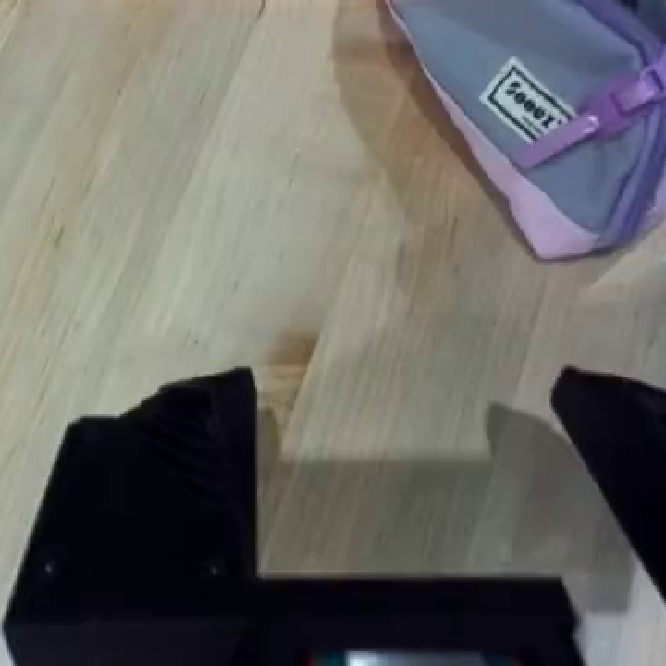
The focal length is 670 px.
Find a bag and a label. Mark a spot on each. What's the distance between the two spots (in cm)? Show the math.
Bag: pixel (559, 73), depth ≈ 26.0 cm
Label: pixel (526, 104), depth ≈ 27.6 cm
Gap across the image ≈ 0.9 cm
Depth gap = 27.6 - 26.0 = 1.6 cm
Total distance = sqrt(gap across the image^2 + depth gap^2) = sqrt(0.9^2 + 1.6^2) = 1.8 cm
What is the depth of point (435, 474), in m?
0.298
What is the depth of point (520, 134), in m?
0.282
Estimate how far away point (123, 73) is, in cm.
37.2
